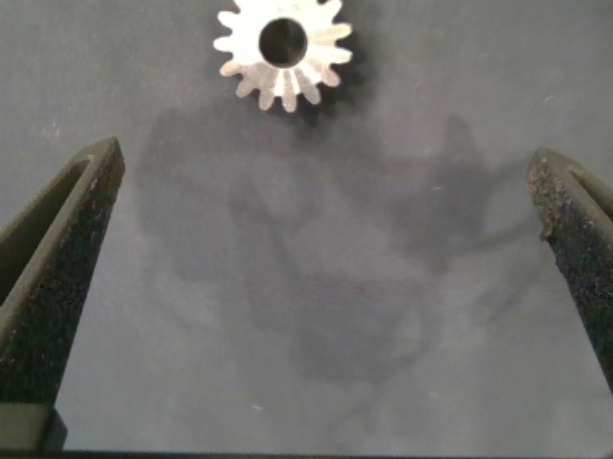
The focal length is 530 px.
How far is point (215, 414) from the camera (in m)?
0.227
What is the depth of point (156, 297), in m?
0.210
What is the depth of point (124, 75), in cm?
18.4
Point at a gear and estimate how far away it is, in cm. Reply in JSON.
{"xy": [278, 44], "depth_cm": 17.0}
